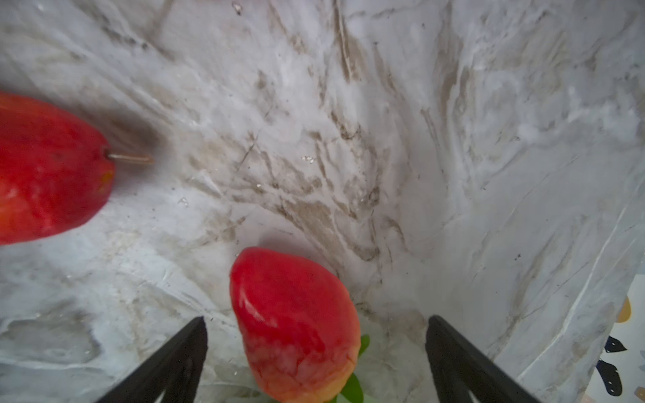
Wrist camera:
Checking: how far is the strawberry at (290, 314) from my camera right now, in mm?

About 93 millimeters.

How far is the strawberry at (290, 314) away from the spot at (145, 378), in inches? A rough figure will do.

Roughly 2 inches.

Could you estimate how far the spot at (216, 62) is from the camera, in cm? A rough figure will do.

The camera is 9 centimeters from the spot at (216, 62).

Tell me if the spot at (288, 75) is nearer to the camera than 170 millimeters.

Yes

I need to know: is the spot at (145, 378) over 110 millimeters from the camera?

No

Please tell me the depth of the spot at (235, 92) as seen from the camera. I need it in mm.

Looks like 98 millimeters.

